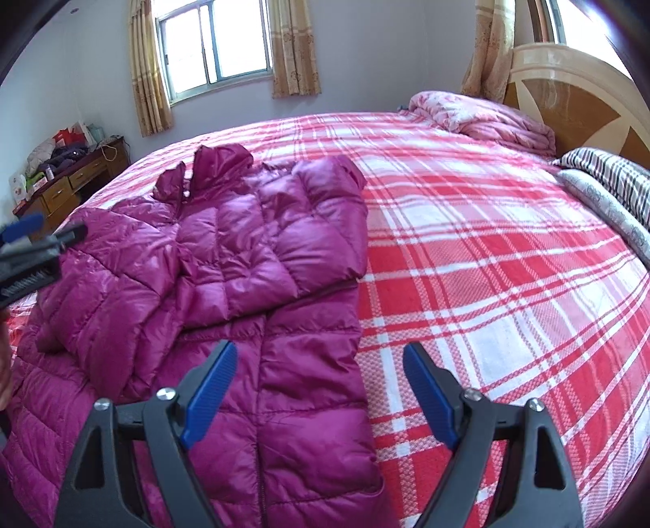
The z-distance from the camera to pixel <307, 79> is 55.7 inches.
The z-distance from the camera to pixel <211, 412> is 3.0 inches.
Measured in 3D, the distance from pixel <221, 192> to pixel <225, 437> is 11.3 inches.
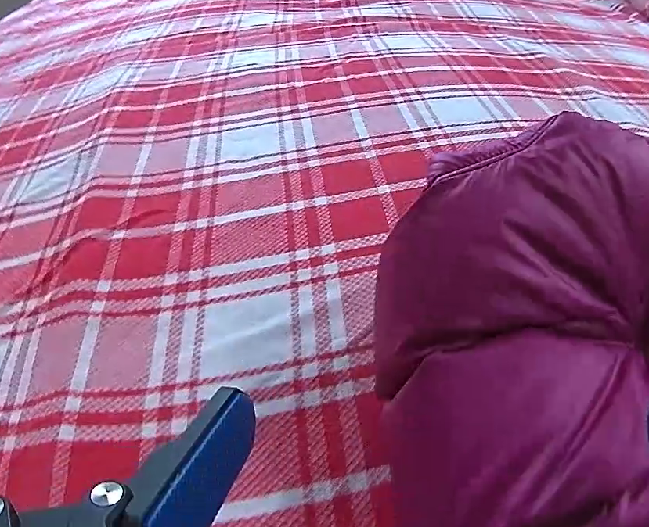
The z-distance from the camera to pixel <278, 19> is 22.4 inches.
The z-distance from the camera to pixel <250, 281> is 9.4 inches.
Measured in 3D, the distance from pixel <250, 281> to pixel <278, 19> is 18.1 inches.
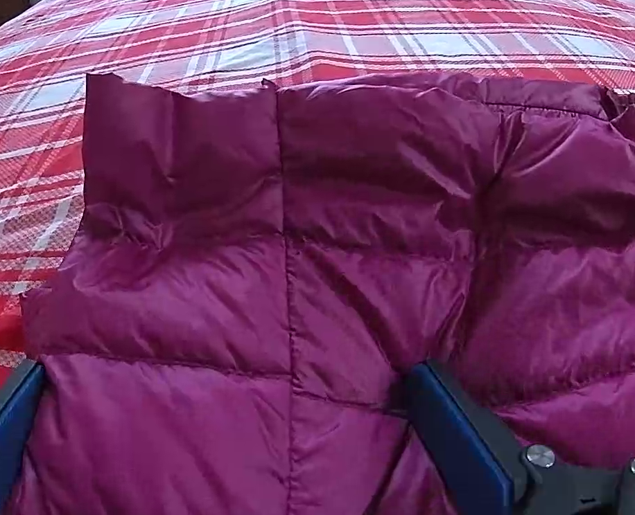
The z-distance from the camera to pixel <125, 446> is 3.2 inches.
The z-distance from the camera to pixel <7, 350> is 5.1 inches.
Measured in 3D, the distance from pixel <125, 446> to pixel <412, 396> is 2.7 inches.
